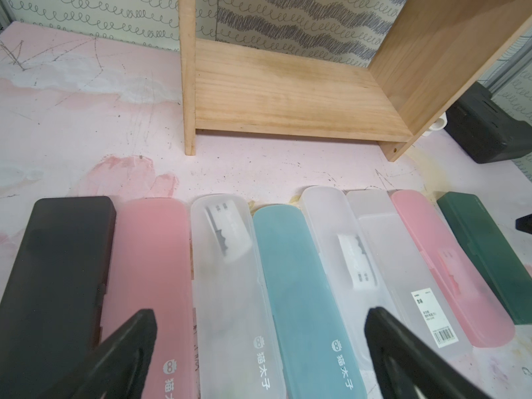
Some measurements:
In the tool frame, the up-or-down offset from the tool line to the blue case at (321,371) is 15.2 cm down.
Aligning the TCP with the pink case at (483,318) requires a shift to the right.
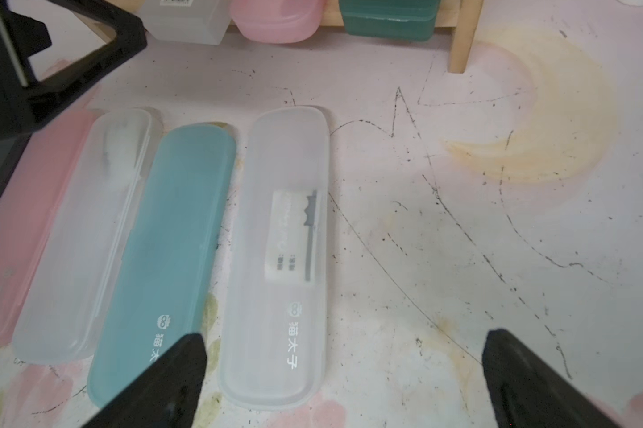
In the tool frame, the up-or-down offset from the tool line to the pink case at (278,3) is 9.6 cm up.
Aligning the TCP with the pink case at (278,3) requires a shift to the left.
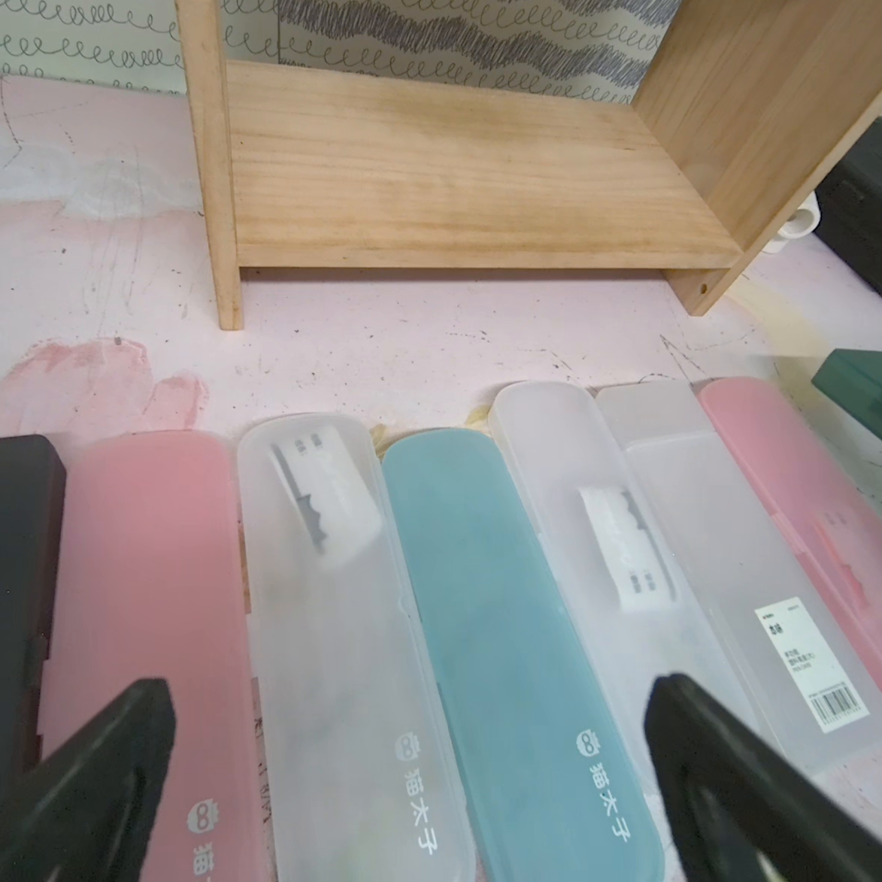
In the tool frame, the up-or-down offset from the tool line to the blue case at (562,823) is 14.5 cm down.
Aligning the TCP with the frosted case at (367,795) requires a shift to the left.
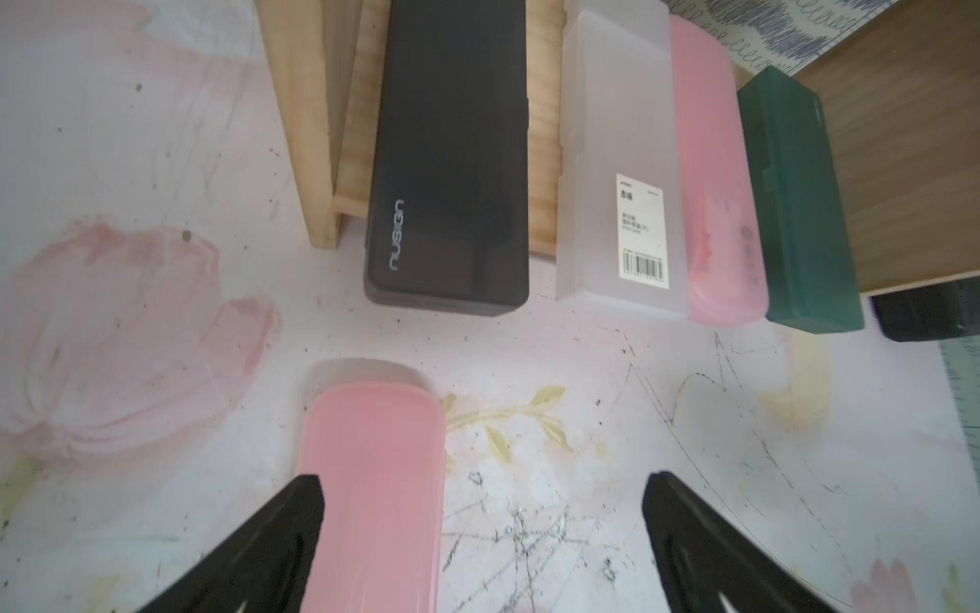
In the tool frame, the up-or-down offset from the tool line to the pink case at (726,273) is 0.6 cm up.
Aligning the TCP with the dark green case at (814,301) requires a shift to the right.
